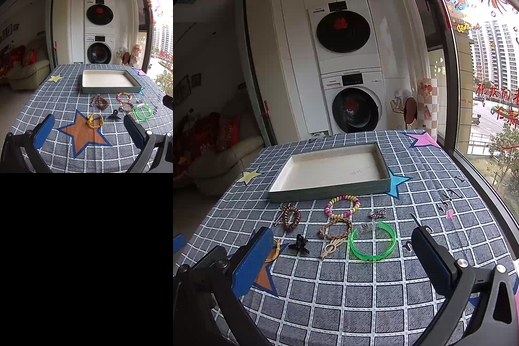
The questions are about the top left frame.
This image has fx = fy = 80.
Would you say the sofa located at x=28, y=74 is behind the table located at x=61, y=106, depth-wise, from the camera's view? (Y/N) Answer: Y
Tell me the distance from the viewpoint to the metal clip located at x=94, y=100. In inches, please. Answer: That's 12.3in.
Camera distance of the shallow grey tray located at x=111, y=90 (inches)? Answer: Depth: 13.6in.
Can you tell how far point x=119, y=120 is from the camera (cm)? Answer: Roughly 23.4cm from the viewpoint.
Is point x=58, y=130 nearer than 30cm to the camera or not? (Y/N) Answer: Y
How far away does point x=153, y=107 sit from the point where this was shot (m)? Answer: Estimated at 0.261m.
